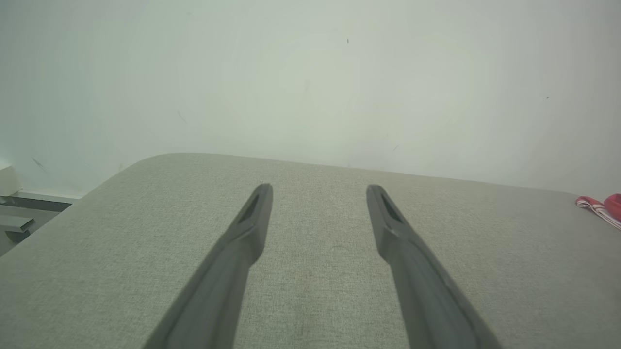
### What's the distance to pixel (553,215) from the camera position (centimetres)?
I'd estimate 40.2 cm.

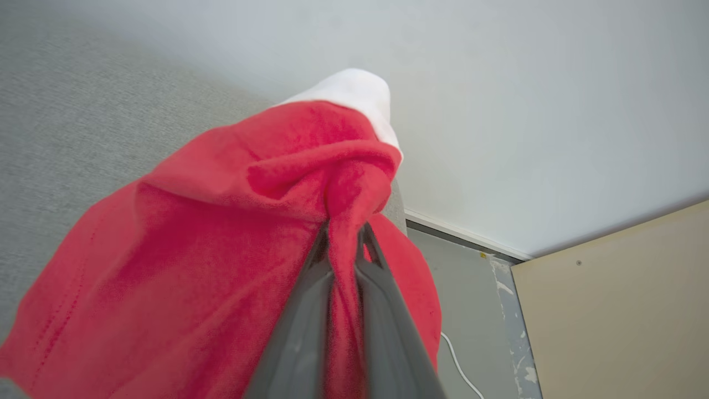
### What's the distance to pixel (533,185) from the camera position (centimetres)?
I'd estimate 59.2 cm.

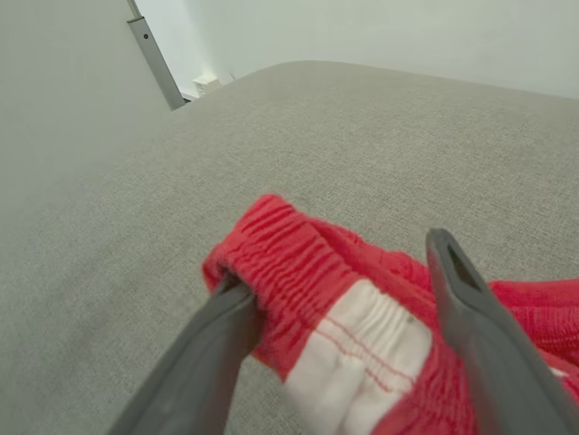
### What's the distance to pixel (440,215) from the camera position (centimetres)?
I'd estimate 21.3 cm.

